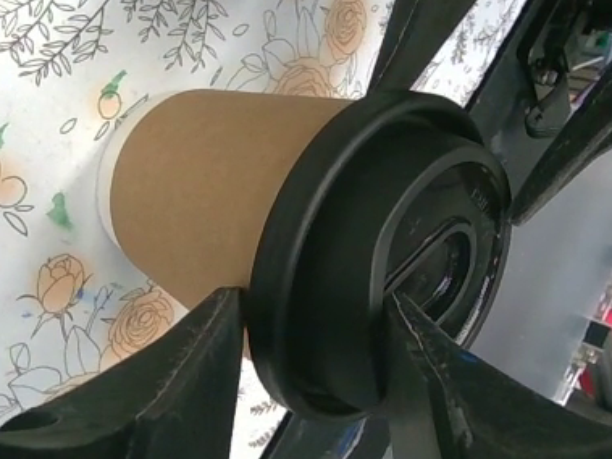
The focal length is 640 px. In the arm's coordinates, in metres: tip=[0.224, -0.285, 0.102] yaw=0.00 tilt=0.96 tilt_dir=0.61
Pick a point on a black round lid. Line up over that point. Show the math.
Black round lid: at (394, 202)
Where the gripper would land: (134, 226)
Offset right in the picture ≈ 0.005 m
Offset up in the picture ≈ 0.028 m
Picture right, in the arm's axes = (cos(yaw), sin(yaw)) = (cos(0.00), sin(0.00)) = (1.000, 0.000)
Picture up, in the arm's axes = (-sin(yaw), cos(yaw)) = (0.000, 1.000)
Move = offset right × picture right + offset up × picture up = 0.005 × (1.000, 0.000) + 0.028 × (0.000, 1.000) = (0.005, 0.028) m
Goal = tip + move = (0.224, -0.285) + (0.005, 0.028) = (0.229, -0.257) m
Distance to move = √(0.005² + 0.028²) = 0.028 m
Lined up before moving (within 0.02 m)? 0.028 ≥ 0.02, so no
